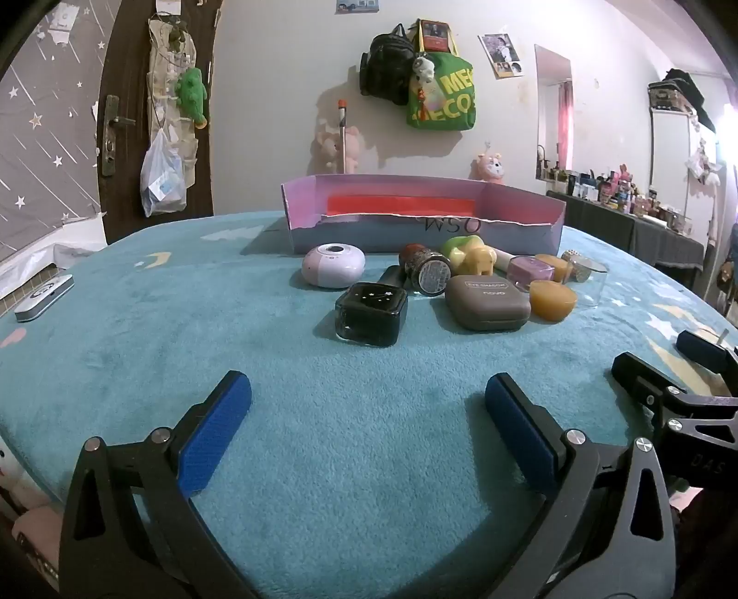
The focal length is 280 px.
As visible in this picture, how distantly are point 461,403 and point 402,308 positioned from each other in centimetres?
6.0

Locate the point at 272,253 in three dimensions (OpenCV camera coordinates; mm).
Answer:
(-97, -42, 280)

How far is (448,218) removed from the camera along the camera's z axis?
25.3cm

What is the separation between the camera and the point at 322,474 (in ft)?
0.257

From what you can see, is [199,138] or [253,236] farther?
[199,138]

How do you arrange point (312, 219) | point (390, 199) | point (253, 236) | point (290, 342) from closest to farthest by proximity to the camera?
1. point (290, 342)
2. point (253, 236)
3. point (312, 219)
4. point (390, 199)

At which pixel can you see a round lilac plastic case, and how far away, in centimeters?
(333, 266), 19.6 centimeters

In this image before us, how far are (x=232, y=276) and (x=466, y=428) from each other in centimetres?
21.0

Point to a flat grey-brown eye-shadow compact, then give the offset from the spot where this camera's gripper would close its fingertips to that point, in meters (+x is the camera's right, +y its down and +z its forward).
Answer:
(487,302), offset (0.069, -0.030, 0.021)

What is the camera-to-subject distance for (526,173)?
130.8 cm

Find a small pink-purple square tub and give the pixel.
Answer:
(531, 272)

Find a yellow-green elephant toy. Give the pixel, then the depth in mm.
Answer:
(468,256), 205 mm

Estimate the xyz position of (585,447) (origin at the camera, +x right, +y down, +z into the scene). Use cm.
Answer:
(6.3, 4.4, 5.4)

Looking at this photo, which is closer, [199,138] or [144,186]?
[144,186]

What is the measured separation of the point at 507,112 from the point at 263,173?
131.4 centimetres

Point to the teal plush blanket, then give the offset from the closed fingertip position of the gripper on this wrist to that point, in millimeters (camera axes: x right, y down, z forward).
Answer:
(139, 350), offset (-134, -1, -5)

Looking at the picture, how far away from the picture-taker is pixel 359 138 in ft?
3.923

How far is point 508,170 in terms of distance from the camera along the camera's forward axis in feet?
4.266

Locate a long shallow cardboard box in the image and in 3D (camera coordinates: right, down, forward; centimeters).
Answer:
(521, 231), at (16.6, -6.8, 26.7)

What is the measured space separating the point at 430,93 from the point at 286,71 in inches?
27.27

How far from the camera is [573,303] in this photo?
0.505 ft

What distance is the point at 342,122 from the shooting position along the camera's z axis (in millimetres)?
1069

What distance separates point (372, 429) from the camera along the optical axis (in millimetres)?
97
